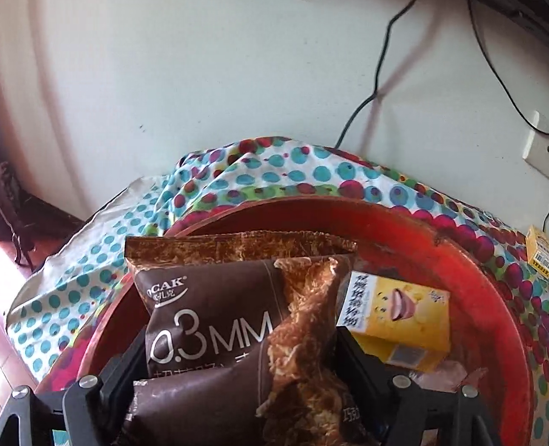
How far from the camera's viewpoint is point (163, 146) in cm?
54.3

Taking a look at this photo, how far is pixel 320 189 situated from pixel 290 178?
0.04 metres

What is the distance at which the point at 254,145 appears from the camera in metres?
0.37

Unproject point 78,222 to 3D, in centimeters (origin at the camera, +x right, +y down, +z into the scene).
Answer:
(-97.6, -3.6, 104.5)

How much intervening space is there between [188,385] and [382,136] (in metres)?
0.39

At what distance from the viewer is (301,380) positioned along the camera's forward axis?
0.06 meters

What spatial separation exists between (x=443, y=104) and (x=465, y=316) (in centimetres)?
27.5

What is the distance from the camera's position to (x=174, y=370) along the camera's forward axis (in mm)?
68

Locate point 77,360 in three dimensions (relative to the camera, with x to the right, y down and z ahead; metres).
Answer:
(-0.147, 0.100, 0.134)

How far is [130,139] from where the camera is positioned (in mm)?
567

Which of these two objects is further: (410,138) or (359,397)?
(410,138)

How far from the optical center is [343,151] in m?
0.37

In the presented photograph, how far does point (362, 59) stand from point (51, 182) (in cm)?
139.6

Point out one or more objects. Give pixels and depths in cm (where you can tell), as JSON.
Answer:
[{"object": "red bowl", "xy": [496, 328]}, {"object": "yellow box", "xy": [398, 316], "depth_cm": 14.7}, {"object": "brown snack packet", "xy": [232, 345], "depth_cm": 7.7}]

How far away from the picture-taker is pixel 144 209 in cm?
51.4

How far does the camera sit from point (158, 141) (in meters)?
0.54

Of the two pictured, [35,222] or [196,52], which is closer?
[196,52]
